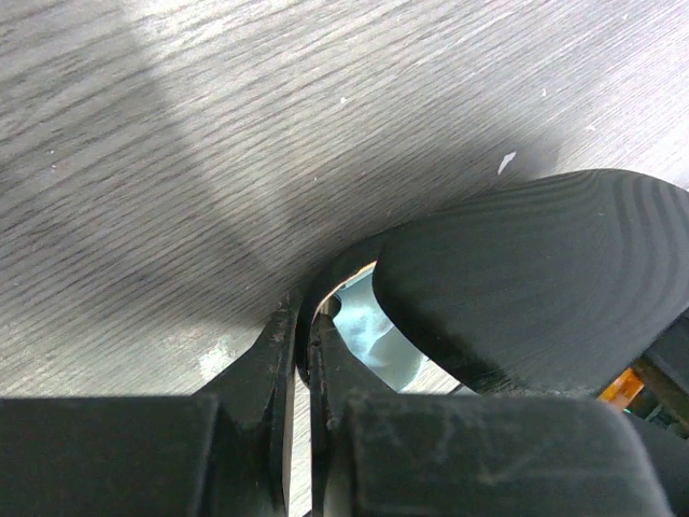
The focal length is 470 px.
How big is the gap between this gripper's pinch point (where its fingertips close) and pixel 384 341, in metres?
0.030

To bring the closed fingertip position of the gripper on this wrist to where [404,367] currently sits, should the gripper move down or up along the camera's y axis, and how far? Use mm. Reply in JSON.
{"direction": "down", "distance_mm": 19}

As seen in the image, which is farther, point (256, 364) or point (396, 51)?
point (396, 51)

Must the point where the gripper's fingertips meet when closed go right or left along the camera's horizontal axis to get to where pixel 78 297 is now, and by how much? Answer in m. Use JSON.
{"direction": "left", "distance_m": 0.043}

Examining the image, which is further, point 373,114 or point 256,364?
point 373,114

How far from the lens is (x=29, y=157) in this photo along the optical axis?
7.5 centimetres

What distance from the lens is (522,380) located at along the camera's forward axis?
0.093 metres

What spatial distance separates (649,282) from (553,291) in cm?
3.3

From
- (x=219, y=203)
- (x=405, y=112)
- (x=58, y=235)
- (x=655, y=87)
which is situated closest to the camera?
(x=58, y=235)

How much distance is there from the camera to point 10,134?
7.1cm

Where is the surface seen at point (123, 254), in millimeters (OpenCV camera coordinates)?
(-48, -1, 97)

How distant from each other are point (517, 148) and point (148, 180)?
0.146 metres

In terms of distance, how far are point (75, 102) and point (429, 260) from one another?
84 mm

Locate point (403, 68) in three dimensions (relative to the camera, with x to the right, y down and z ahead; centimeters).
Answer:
(1.5, -4.9, 12.1)

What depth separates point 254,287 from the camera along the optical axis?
132 mm

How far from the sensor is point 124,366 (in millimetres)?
115

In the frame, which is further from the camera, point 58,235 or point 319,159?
point 319,159

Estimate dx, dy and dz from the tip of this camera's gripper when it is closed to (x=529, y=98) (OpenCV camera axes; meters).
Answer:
(0.081, -0.076, 0.023)

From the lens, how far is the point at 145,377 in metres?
0.123

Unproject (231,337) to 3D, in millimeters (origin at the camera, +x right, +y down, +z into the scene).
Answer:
(-34, 24, 138)

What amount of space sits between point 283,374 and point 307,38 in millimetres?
70

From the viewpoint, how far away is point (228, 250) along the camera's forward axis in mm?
117

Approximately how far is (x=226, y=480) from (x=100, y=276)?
0.071 meters

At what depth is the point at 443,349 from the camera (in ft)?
0.326

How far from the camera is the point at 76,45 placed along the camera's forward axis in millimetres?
70

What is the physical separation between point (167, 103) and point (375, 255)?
8.0 cm

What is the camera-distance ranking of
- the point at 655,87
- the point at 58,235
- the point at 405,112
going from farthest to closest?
the point at 655,87
the point at 405,112
the point at 58,235
